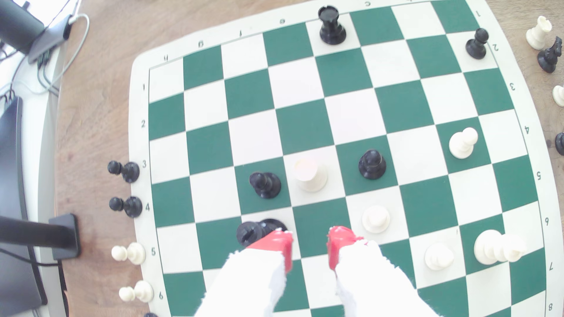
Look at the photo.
The camera sees pixel (378, 230) at a depth of 0.23m.
The camera sees pixel (257, 51) at a depth of 0.28m.
The camera sees pixel (176, 83) at a depth of 0.29m.
The camera sees pixel (484, 85) at a depth of 0.24m.
The camera sees pixel (121, 293) at a depth of 0.23m.
The camera sees pixel (133, 59) at a depth of 0.31m.
Relative to the camera, pixel (270, 164) sits at a depth of 0.26m.
